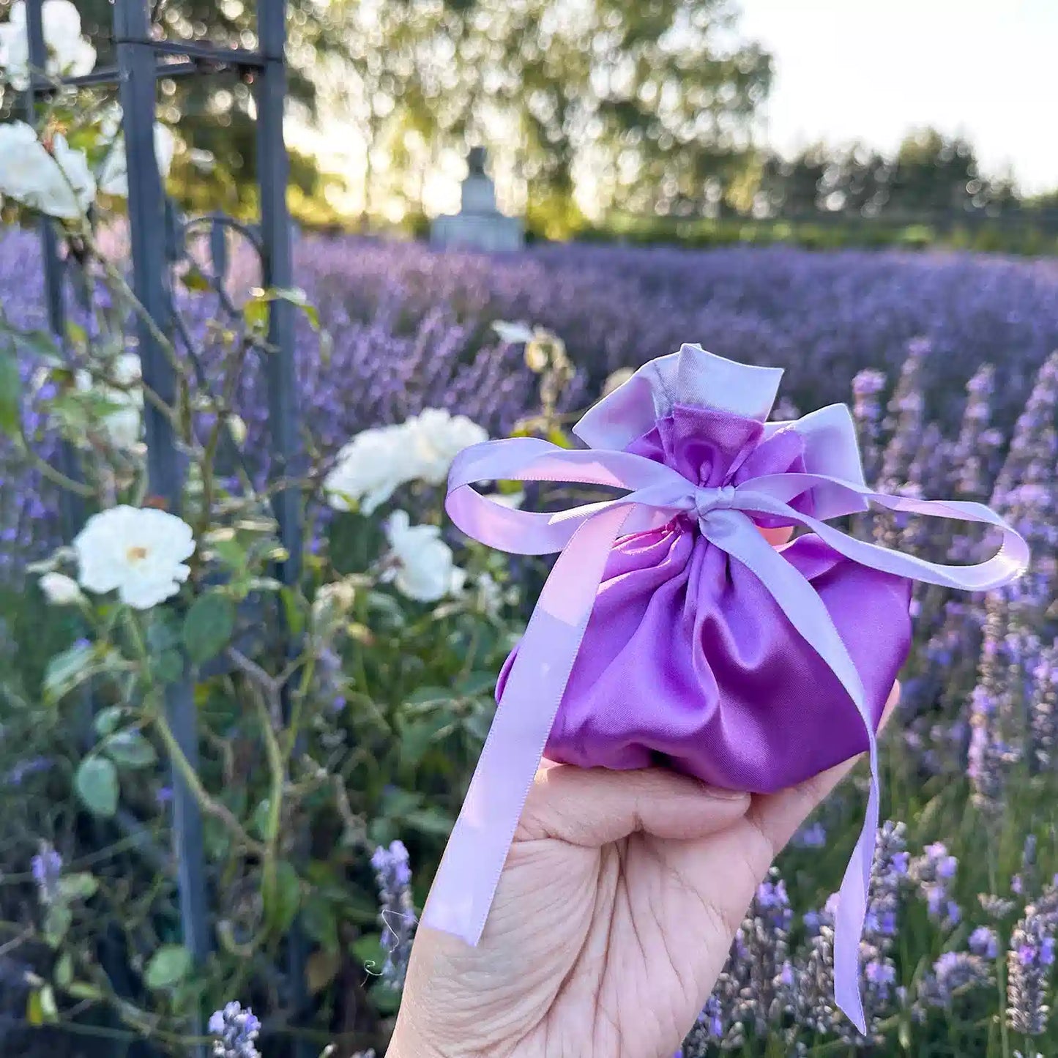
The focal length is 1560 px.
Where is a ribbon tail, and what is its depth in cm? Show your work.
Position in the image: (846, 671)
Edges: (744, 514), (862, 1031)
Size in pixels = √((862 − 744)² + (1031 − 514)²) = 530 px
True size ≈ 12.9 cm
Depth = focal length × true size ÷ size in pixels = 1560 × 12.9 ÷ 530 = 38.0 cm
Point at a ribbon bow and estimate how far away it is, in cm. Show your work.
Position in the image: (729, 535)
Edges: (427, 922), (824, 408)
Size in pixels = √((824 − 427)² + (922 − 408)²) = 649 px
True size ≈ 16.1 cm
Depth = focal length × true size ÷ size in pixels = 1560 × 16.1 ÷ 649 = 38.7 cm
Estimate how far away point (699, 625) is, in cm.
38.2
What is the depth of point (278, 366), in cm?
57.5
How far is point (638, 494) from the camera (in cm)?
38.5
